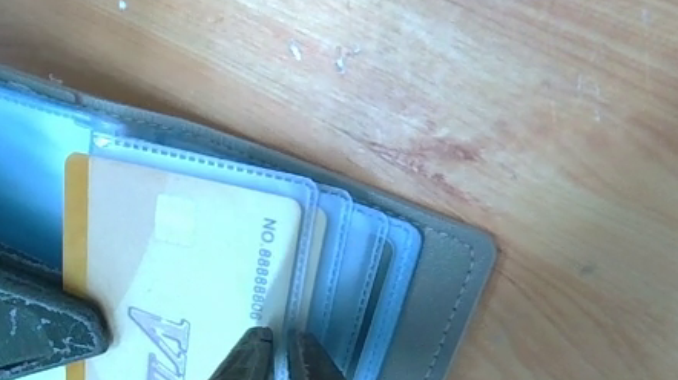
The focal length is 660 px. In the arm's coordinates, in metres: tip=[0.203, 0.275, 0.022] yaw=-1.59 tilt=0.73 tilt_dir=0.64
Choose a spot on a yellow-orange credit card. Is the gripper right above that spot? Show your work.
Yellow-orange credit card: pixel (171, 264)
Spot straight below the gripper: (295, 324)
Gap right in the image ≈ -0.021 m
Gap up in the image ≈ 0.018 m
Image right, in the arm's axes = (cos(yaw), sin(yaw)) = (cos(-1.59), sin(-1.59)) = (-0.019, -1.000)
Image up, in the arm's axes = (-sin(yaw), cos(yaw)) = (1.000, -0.019)
Move = gap right × image right + gap up × image up = -0.021 × (-0.019, -1.000) + 0.018 × (1.000, -0.019) = (0.018, 0.021) m
Target = tip + move = (0.203, 0.275) + (0.018, 0.021) = (0.221, 0.296) m
Distance to move = √(0.018² + 0.021²) = 0.028 m
Lined up (within 0.02 m)? 0.028 ≥ 0.02, so no
